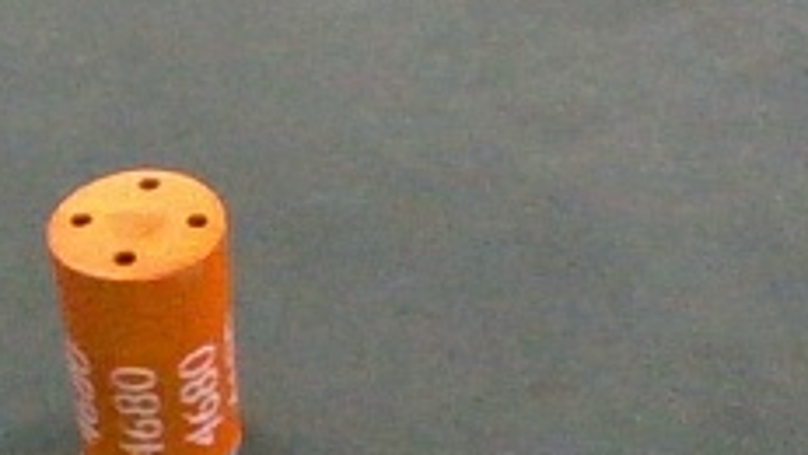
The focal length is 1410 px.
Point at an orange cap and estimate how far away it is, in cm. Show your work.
Pixel: (141, 330)
Endpoints: (67, 342), (231, 330)
Size in the image = √((231 − 67)² + (342 − 330)²) = 164 px
Real size ≈ 4.2 cm
Depth = focal length × real size ÷ size in the image = 1410 × 4.2 ÷ 164 = 36.1 cm
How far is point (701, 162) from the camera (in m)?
0.537
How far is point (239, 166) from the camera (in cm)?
52.6
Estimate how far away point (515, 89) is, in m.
0.583
